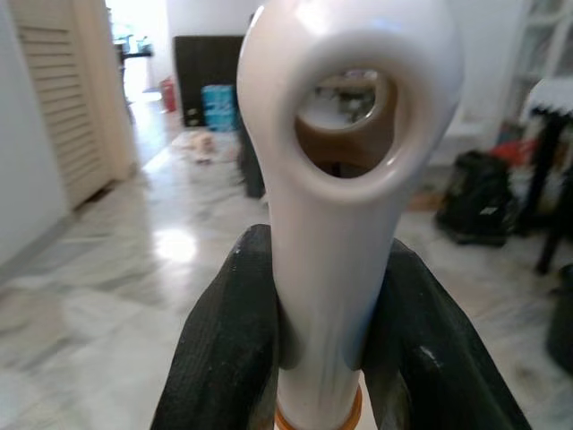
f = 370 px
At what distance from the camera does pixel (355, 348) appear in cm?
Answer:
7.5 centimetres
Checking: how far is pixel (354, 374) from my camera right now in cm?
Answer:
8.4 centimetres
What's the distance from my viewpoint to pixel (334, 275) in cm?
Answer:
6.1 centimetres
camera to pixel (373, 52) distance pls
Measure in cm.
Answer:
7.0 centimetres
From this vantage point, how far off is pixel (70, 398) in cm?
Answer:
92.4 centimetres
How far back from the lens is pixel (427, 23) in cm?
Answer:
6.9 centimetres
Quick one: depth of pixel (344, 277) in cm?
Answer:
6.1 centimetres
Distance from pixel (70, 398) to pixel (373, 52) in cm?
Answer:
114.7 centimetres
